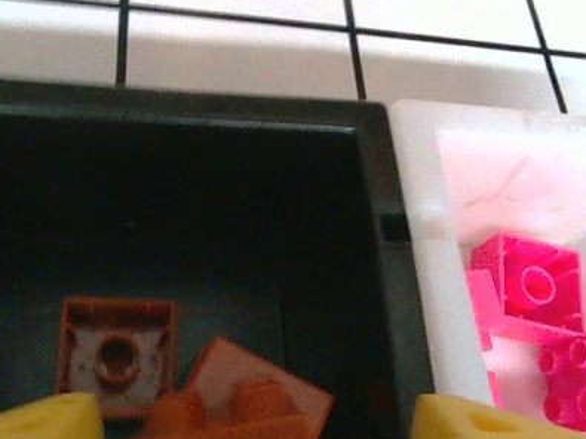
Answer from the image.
Distance from camera: which is greater, the point at (45, 273) or the point at (399, 424)? The point at (45, 273)
Is the point at (435, 286) nearer to the camera than the point at (487, 85), or the other way round? The point at (435, 286)
What's the 3D distance the point at (63, 123) to the point at (399, 424)? Answer in inches. A rough figure will do. Say it as you would aloud. Four inches
What's the range from the camera to the point at (126, 338)? Answer in inches. A rough figure will do. Say it as you would aloud. Six inches
Can you tell how far the point at (485, 398) is from the camera? Answer in inches. A rough figure will do. Say it as you would aloud. Five inches
